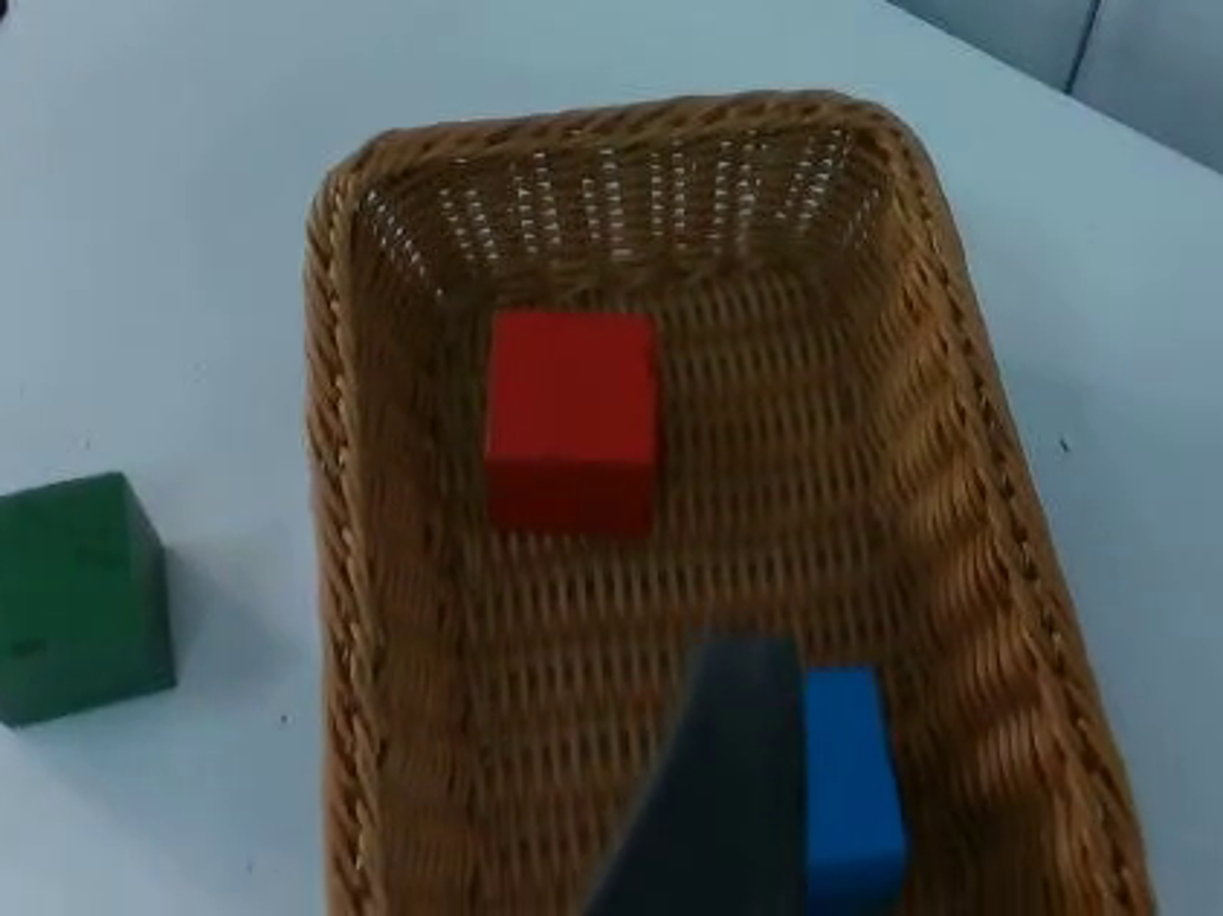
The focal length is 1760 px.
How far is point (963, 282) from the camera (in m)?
0.527
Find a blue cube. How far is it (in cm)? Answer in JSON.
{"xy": [841, 818], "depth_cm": 43.8}
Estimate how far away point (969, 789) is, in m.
0.489
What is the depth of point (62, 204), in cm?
61.7
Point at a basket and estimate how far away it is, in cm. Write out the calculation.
Pixel: (337, 398)
Edge pixels: (315, 530), (1039, 499)
Size in pixels = √((1039 - 315)² + (530 - 499)²) = 725 px
Physical size ≈ 19.8 cm
Depth = focal length × physical size / size in pixels = 1760 × 19.8 / 725 = 48.1 cm
